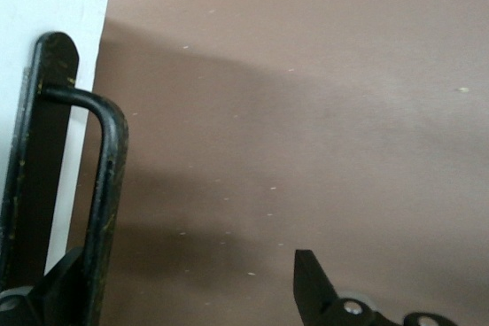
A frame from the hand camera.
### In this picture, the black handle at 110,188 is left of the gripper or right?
Left

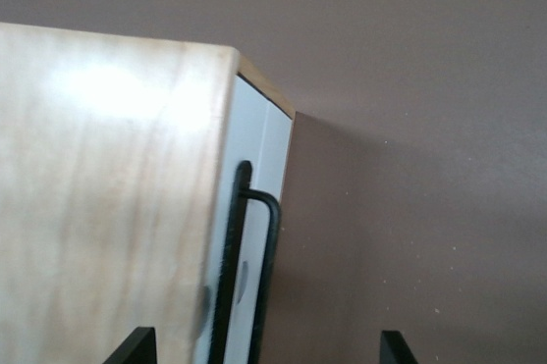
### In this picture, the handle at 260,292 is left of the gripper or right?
Left

